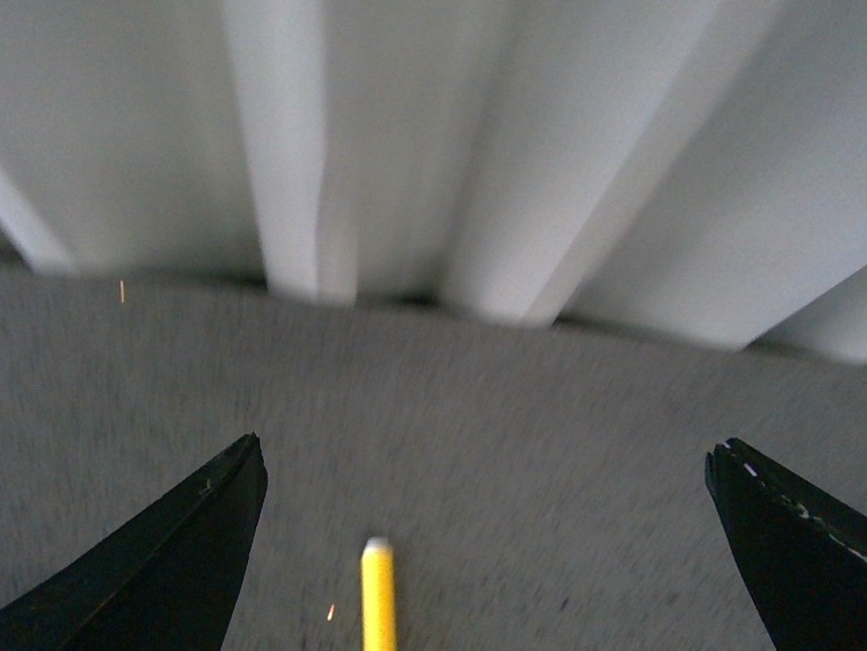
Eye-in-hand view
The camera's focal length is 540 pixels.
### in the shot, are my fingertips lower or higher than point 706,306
The fingertips are lower in the shot.

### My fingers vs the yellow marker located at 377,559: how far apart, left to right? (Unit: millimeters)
The lateral shift required before the jaws line up with the yellow marker located at 377,559 is 39 mm left.

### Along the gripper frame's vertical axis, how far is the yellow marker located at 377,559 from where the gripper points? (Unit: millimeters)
The gripper's vertical error to the yellow marker located at 377,559, expressed in its own frame, is 185 mm down.

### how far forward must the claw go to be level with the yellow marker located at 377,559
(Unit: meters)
Along where the gripper points, the separation between its tips and the yellow marker located at 377,559 is 0.116 m.

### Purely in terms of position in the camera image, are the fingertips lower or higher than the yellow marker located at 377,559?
In the camera image, the fingertips appear higher than the yellow marker located at 377,559.

